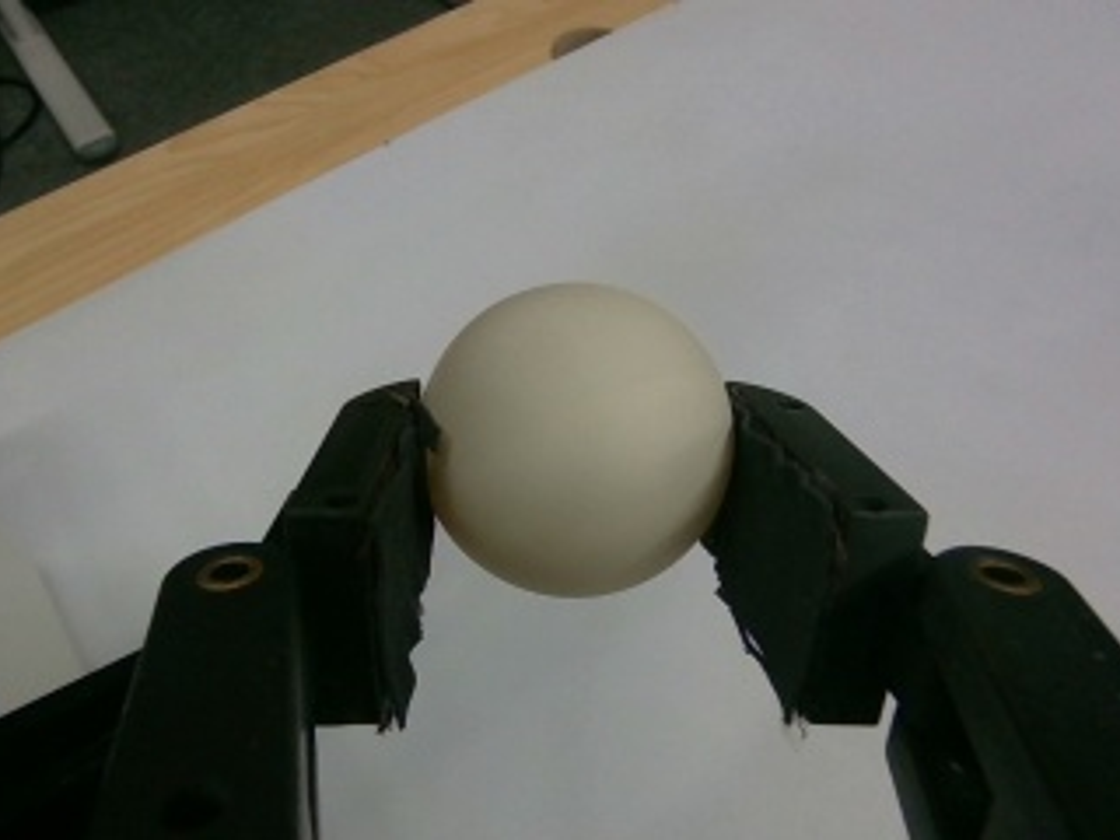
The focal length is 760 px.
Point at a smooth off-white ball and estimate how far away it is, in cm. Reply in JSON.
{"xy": [575, 397], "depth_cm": 8.7}
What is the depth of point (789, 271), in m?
0.333
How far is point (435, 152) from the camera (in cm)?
37.0
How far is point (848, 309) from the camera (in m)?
0.322
